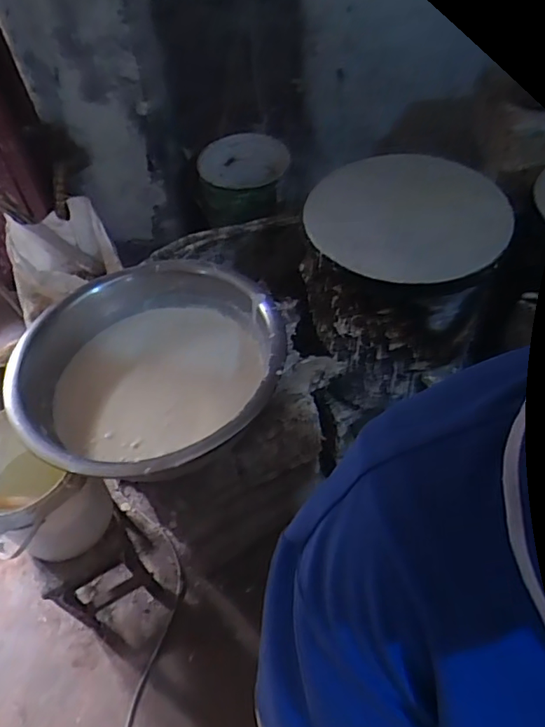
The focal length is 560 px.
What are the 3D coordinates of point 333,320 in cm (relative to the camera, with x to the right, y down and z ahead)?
(12.9, -9.1, 116.7)

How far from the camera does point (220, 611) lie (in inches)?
58.72

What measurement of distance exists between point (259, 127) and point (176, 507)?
147.8 cm

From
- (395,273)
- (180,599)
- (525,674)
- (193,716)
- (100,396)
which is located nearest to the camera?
(525,674)

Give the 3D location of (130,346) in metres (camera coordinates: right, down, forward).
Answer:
(-0.317, -0.038, 1.243)

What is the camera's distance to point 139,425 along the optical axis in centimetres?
105.6

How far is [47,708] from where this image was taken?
138.0 cm

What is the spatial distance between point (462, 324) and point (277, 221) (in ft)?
1.788

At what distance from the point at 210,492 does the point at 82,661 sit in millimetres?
682

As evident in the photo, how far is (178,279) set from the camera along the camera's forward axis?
121.8 centimetres

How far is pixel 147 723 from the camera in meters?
1.334

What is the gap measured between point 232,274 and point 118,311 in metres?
0.268

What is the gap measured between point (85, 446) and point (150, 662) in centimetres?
72.7

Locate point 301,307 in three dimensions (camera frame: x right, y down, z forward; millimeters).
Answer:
(68, -131, 1307)

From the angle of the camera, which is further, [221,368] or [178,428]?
[221,368]

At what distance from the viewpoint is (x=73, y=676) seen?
142.8 centimetres

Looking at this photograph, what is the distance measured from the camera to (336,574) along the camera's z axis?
23.2 centimetres

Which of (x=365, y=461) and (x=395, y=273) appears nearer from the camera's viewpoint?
(x=365, y=461)

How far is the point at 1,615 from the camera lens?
4.810 ft

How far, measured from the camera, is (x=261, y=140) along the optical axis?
81.25 inches

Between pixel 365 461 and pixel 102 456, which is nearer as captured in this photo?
pixel 365 461

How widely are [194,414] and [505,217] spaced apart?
70.8 cm

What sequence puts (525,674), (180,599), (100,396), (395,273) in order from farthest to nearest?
(180,599) > (100,396) > (395,273) > (525,674)
